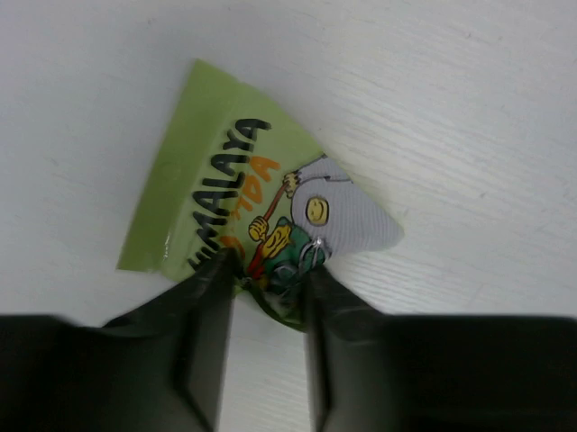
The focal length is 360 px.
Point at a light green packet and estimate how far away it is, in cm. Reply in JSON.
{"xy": [241, 180], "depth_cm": 12.6}
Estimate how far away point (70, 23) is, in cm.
13.0
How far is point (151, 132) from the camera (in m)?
0.14
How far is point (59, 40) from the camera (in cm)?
13.2
